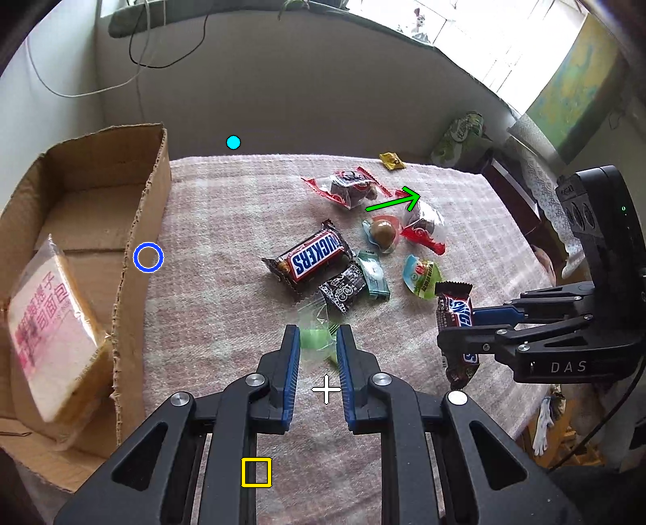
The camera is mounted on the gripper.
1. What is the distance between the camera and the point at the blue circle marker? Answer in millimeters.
about 146 mm
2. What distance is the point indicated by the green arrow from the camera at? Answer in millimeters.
about 304 mm
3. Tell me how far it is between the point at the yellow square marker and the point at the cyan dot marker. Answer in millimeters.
about 699 mm
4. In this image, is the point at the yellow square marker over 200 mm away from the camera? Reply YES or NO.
NO
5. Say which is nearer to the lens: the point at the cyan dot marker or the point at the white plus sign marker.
the point at the white plus sign marker
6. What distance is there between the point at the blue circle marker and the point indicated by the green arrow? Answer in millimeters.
about 310 mm
